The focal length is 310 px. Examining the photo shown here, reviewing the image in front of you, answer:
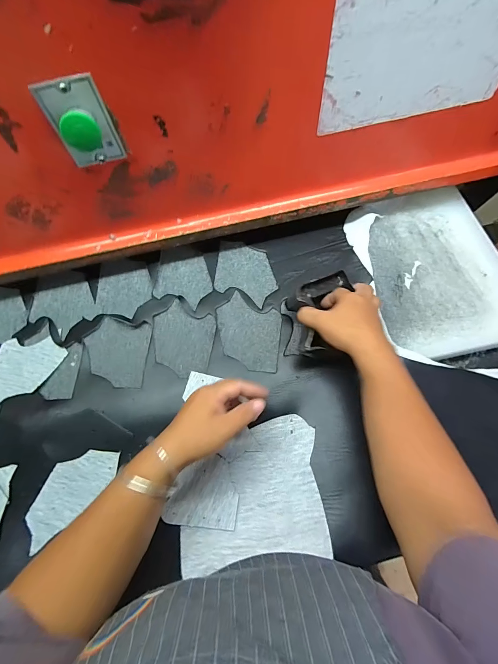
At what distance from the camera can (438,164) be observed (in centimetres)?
50.3

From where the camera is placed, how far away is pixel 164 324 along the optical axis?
514mm

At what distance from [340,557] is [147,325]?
16.13 inches

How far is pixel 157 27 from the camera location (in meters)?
0.286

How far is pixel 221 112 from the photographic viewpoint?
36.4 cm

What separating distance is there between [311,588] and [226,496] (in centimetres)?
21.0

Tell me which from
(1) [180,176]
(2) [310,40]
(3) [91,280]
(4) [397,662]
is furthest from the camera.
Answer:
(3) [91,280]

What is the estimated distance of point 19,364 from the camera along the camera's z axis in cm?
49.3

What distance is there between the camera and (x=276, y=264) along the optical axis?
1.803ft

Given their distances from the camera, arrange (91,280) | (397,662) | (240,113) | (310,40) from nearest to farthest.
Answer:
(397,662) < (310,40) < (240,113) < (91,280)

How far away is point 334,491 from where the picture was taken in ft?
1.311

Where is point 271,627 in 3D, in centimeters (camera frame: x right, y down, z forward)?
(1.5, 19.2, 20.5)

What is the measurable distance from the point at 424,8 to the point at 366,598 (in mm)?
529

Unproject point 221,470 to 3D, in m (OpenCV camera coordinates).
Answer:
(-0.038, 0.192, 0.435)

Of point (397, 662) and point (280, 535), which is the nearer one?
point (397, 662)

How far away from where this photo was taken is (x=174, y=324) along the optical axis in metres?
0.514

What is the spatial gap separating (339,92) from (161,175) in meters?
0.243

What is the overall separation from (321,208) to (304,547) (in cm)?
48.4

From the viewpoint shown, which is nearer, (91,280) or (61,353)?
(61,353)

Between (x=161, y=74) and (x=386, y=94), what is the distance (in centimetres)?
27.2

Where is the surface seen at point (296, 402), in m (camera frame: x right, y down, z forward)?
(0.069, 0.102, 0.459)

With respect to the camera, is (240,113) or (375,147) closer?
(240,113)

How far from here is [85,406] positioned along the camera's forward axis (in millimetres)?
463
